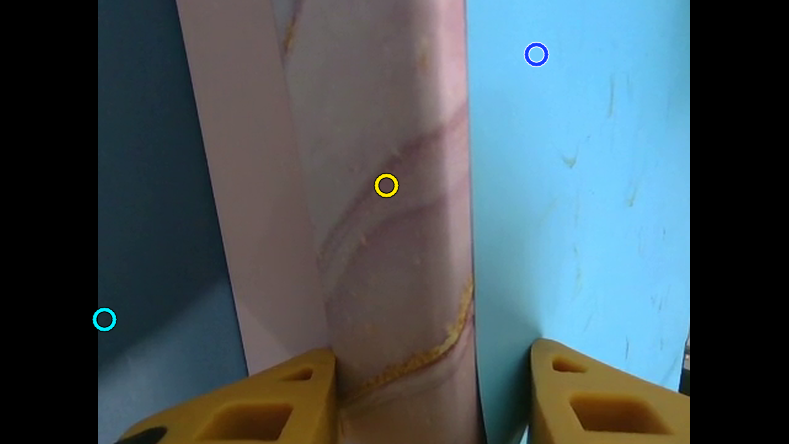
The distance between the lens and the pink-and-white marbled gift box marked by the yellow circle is 62 millimetres.
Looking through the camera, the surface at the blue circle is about 72 millimetres away.
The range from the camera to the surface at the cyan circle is 101 millimetres.
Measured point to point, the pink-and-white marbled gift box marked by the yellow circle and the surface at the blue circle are 33 millimetres apart.
